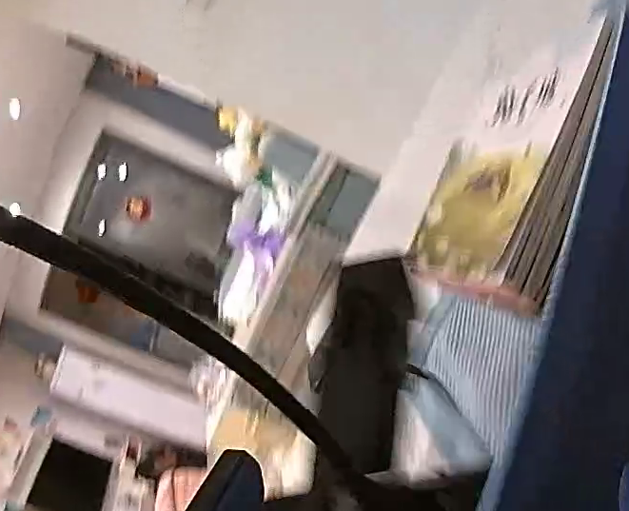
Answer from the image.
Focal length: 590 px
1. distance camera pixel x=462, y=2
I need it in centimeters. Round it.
162 centimeters
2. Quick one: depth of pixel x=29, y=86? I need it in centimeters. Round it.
365 centimeters
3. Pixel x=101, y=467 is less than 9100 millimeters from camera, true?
Yes
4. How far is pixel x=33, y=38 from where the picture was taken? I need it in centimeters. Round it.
344 centimeters
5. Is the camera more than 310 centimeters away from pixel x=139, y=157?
Yes
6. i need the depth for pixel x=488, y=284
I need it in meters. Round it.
0.38 meters
